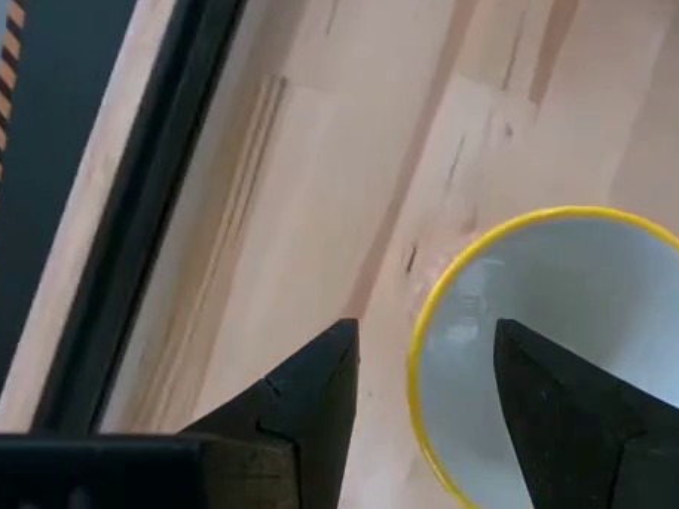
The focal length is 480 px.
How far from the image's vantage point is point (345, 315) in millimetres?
211

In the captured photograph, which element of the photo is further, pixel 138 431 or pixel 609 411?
pixel 138 431

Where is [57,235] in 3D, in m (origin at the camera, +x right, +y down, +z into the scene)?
(-0.113, -0.008, 0.205)

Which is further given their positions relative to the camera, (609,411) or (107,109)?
(107,109)

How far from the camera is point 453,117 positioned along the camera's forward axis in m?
0.206

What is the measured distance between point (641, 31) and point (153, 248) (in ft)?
0.764

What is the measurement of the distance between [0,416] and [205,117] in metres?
0.148

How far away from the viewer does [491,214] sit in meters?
0.206

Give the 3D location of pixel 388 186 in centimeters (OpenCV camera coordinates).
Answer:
(2.2, -3.0, 20.9)

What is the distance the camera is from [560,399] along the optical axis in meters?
0.070

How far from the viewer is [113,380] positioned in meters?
0.218

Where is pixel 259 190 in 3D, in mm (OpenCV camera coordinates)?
(-34, -28, 213)

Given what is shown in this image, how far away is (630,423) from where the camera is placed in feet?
0.189

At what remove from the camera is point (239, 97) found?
0.696 ft

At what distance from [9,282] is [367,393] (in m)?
0.158

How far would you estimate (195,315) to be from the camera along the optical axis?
0.708 ft

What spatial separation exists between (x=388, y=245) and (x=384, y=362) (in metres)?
0.052

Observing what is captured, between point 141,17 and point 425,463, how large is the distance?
0.724 ft

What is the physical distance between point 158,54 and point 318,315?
123mm

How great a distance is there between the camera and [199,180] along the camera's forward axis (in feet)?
0.703

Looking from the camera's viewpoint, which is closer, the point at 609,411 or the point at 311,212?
the point at 609,411
